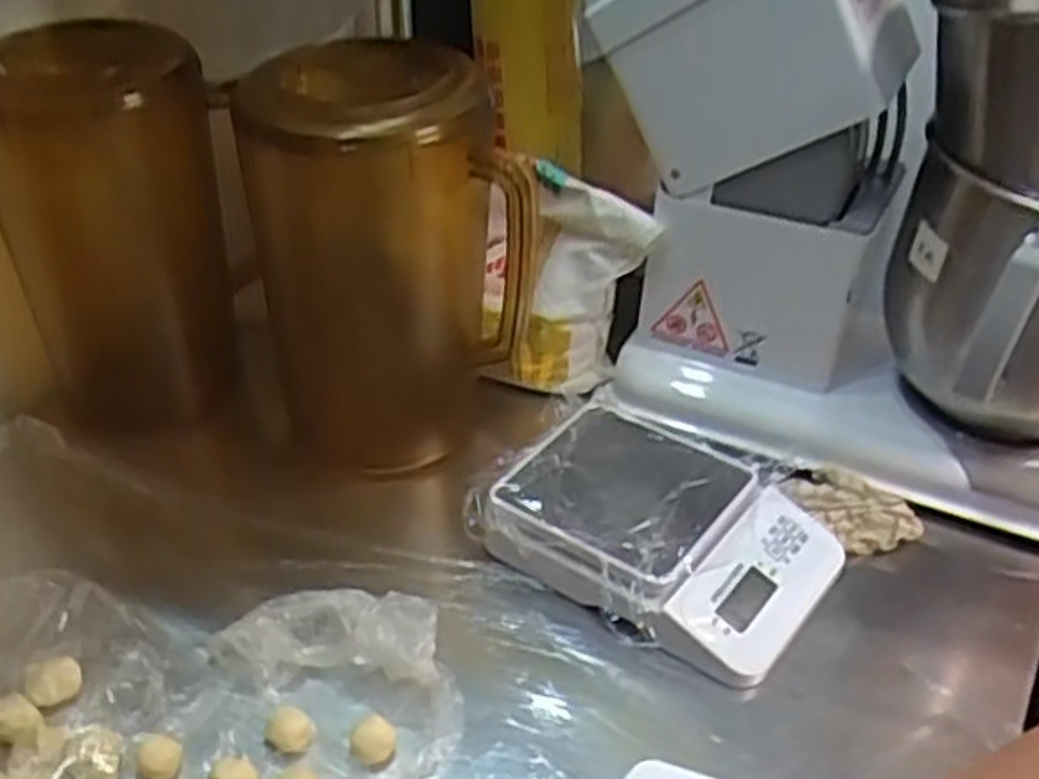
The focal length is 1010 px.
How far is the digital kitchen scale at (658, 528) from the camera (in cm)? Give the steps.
Edges: (519, 458), (809, 617)
True size ≈ 24.2 cm
Size in the image = √((809 - 519)² + (617 - 458)²) = 331 px
Distance = focal length · true size / size in the image = 1010 · 24.2 / 331 = 73.8 cm
